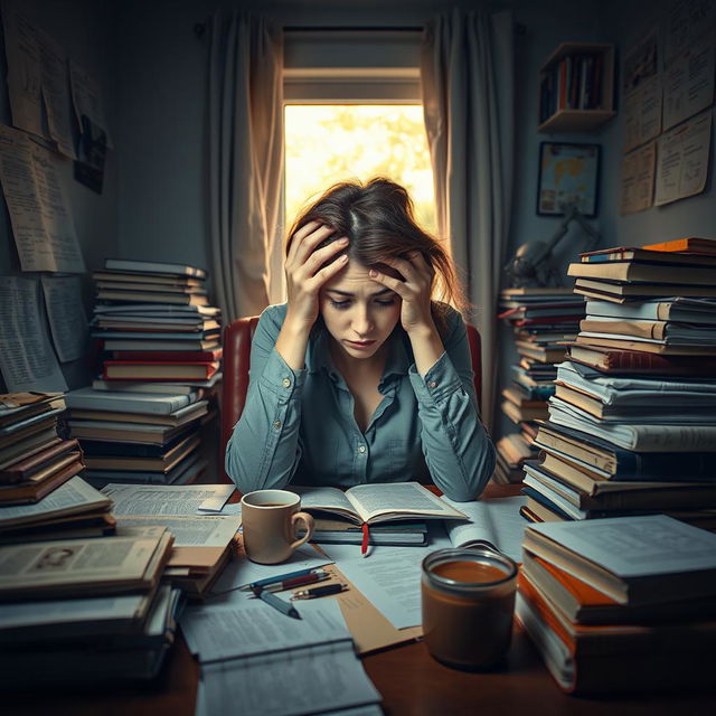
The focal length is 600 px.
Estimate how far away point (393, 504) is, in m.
0.980
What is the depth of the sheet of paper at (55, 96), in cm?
172.9
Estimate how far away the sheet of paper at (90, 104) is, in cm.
198.0
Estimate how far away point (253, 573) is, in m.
0.807
